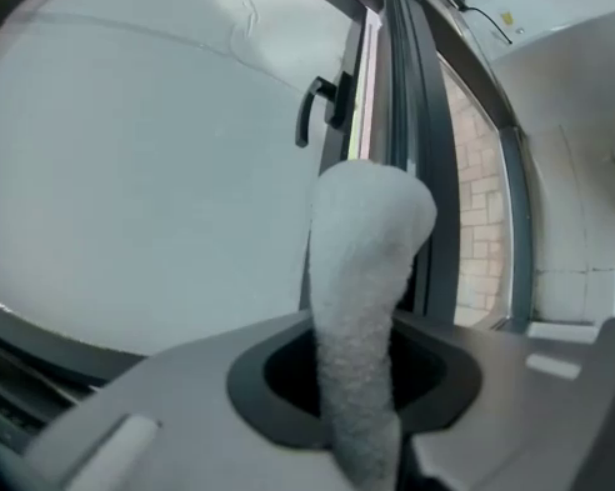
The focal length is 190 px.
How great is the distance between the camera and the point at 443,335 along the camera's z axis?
6.2 centimetres

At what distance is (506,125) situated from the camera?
45.3 centimetres

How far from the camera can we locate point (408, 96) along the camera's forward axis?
0.127 metres

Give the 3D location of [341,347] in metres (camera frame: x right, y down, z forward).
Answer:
(0.014, 0.048, 0.083)

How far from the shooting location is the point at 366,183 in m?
0.086

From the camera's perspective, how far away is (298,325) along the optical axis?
0.280 ft

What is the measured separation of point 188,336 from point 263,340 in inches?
5.83

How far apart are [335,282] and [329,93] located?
25.4cm

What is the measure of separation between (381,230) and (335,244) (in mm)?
22

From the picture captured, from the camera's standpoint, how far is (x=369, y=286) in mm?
82

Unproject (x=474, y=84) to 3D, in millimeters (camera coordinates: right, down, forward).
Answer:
(581, -562, 360)

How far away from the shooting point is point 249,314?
0.651 feet

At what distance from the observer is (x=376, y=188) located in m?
0.084

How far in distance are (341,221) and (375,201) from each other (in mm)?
18

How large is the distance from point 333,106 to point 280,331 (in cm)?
25.4

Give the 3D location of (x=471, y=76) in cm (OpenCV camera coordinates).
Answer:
(55.0, -56.8, 33.7)

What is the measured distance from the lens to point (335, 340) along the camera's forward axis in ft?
0.273
